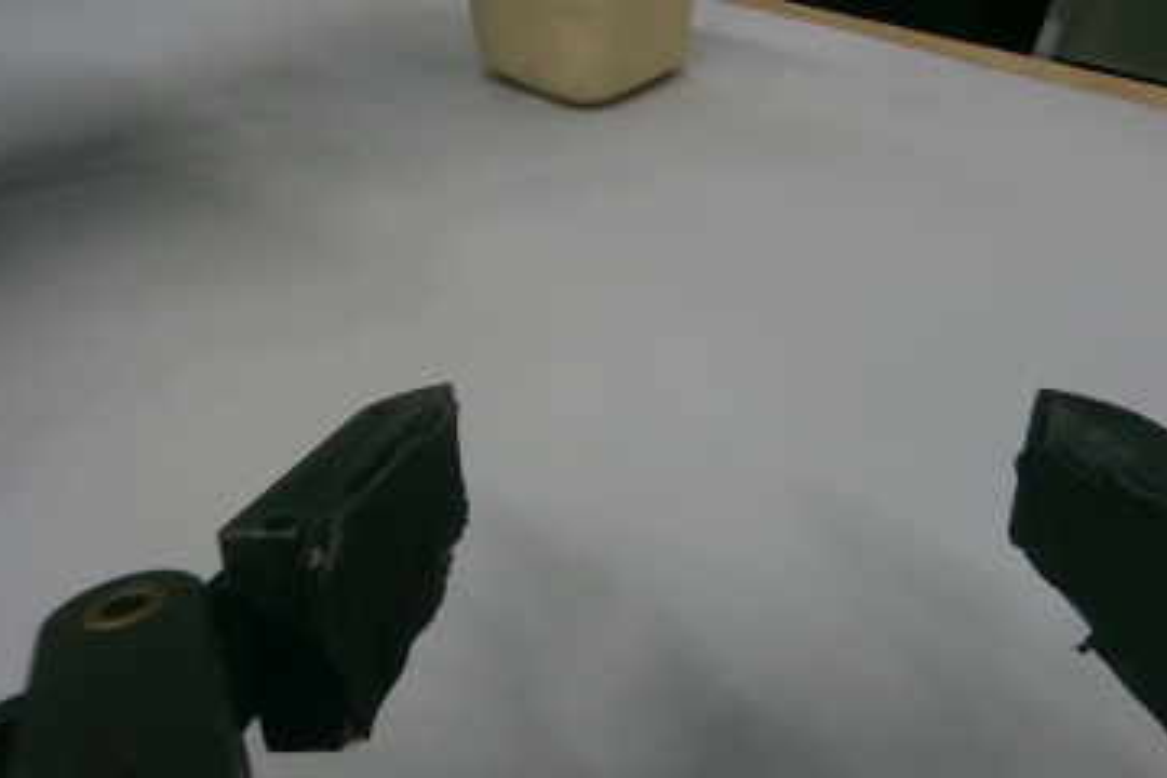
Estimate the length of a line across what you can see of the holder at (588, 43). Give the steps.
Physical size ≈ 9.6 cm
Edges: (478, 53), (685, 53)
Apparent size = 685 − 478 = 207 px
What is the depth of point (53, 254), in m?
0.23
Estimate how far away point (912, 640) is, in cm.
14.0
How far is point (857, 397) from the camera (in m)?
0.19
